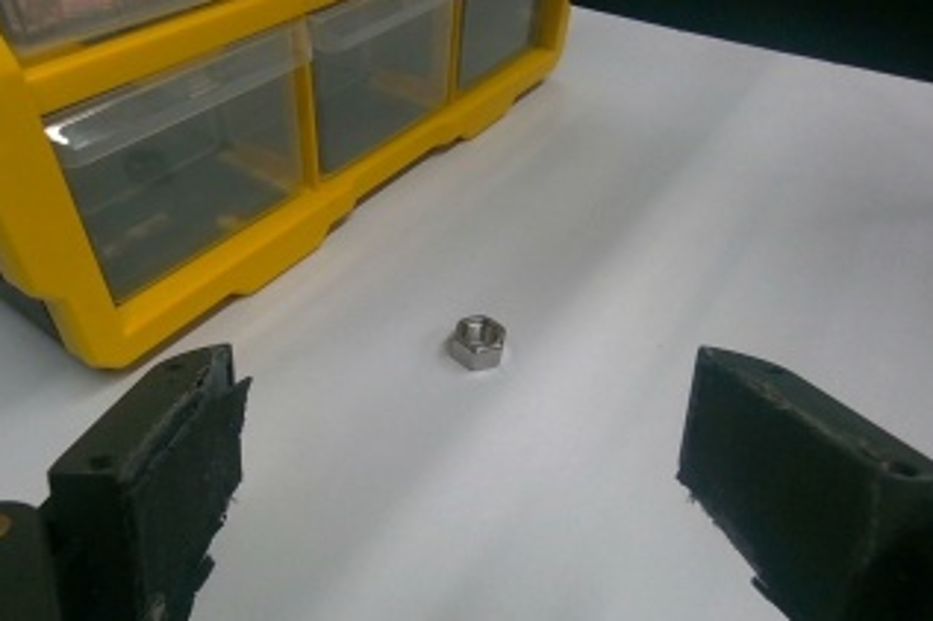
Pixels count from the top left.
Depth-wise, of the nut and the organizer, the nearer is the organizer.
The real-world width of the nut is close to 2.3 centimeters.
